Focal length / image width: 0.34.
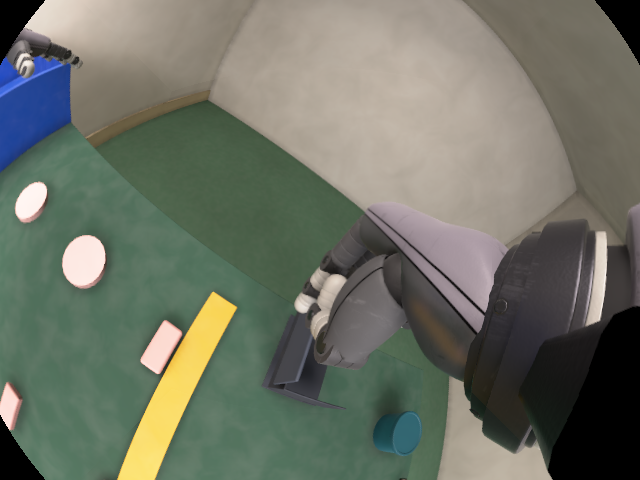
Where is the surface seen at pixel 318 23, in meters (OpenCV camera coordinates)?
(-0.012, -1.793, 1.189)

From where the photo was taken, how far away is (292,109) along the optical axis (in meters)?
1.795

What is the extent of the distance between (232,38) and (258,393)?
8.364 ft

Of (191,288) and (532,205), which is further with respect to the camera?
(532,205)

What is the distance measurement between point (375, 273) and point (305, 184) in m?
1.982

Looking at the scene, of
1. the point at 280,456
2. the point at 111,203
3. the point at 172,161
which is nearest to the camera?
the point at 280,456

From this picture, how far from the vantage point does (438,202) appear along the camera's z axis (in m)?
2.008

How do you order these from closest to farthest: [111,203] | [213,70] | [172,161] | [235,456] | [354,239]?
[354,239] < [235,456] < [111,203] < [172,161] < [213,70]

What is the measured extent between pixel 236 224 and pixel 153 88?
135.9 centimetres

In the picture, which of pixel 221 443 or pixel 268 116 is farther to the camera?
pixel 268 116

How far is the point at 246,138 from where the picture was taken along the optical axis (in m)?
1.860

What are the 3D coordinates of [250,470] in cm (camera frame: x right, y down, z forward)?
(-10.9, 36.0, 19.4)

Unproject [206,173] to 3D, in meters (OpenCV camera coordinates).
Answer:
(-0.816, -0.478, 1.386)

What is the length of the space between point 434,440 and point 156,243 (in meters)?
2.362

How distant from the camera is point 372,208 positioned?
117 millimetres

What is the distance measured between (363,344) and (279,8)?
2329mm

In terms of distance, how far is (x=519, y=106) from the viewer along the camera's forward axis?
1097 mm

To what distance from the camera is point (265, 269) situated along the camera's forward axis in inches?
50.68

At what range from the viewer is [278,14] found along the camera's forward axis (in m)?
1.163

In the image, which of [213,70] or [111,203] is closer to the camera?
[111,203]

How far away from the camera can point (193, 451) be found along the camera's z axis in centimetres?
17.2

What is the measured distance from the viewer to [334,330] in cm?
8.6

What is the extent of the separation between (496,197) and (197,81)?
10.518 ft
